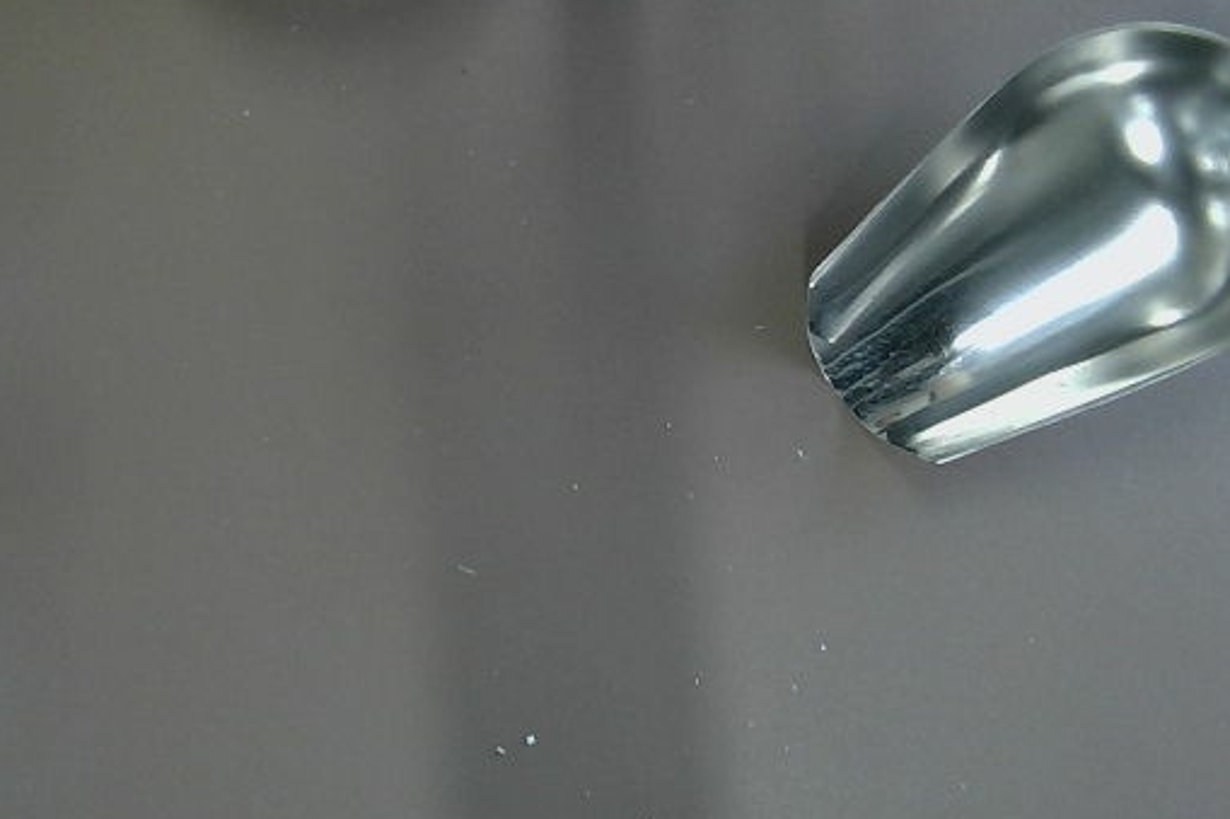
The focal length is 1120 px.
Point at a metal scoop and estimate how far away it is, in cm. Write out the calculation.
Position in the image: (1115, 216)
Edges: (1061, 46), (1193, 363)
Apparent span = sqrt((1193 - 1061)^2 + (363 - 46)^2) = 343 px
Physical span: about 10.0 cm
Distance from the camera = focal length * physical span / apparent span = 1120 * 10.0 / 343 = 32.7 cm
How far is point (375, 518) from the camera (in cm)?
38.0
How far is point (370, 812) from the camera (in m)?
0.38
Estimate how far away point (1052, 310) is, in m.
0.33
